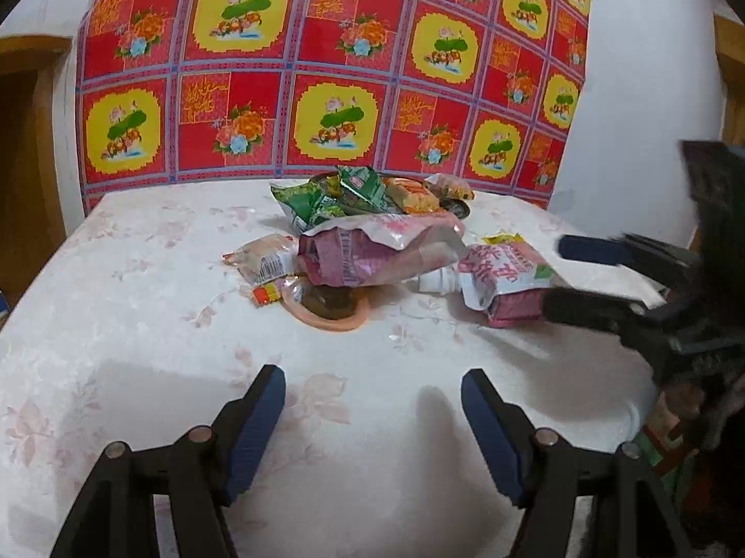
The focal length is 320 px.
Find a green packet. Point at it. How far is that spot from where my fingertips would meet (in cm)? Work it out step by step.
Where the fingertips would meet: at (371, 370), depth ≈ 13.1 cm
Green packet: at (305, 204), depth ≈ 22.9 cm
Forward = object depth − fingertip depth = 22.9 − 13.1 = 9.8 cm
Right of the fingertips ≈ -5.0 cm
Down from the fingertips ≈ -9.9 cm
Distance = √(forward² + right² + down²) = √(9.8² + (-5.0)² + (-9.9)²) = 14.8 cm
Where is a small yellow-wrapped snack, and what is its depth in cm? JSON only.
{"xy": [411, 194], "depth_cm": 31.1}
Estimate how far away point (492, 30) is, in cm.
34.9
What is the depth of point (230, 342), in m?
0.137
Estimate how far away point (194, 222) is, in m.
0.237
